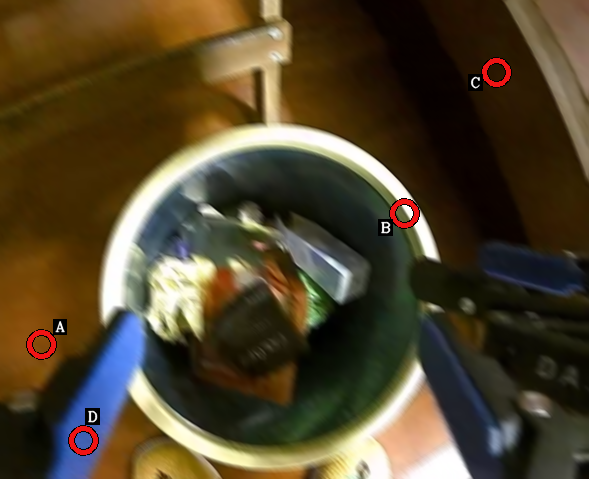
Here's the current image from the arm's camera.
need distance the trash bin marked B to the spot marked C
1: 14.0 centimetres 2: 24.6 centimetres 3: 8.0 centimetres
2
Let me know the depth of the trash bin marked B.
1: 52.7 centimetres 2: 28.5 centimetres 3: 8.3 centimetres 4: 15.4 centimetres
2
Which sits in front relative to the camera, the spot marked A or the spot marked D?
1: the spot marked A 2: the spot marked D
2
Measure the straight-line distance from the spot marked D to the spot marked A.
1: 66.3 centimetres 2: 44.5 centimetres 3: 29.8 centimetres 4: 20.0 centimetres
2
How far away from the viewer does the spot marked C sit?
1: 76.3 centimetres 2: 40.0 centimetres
2
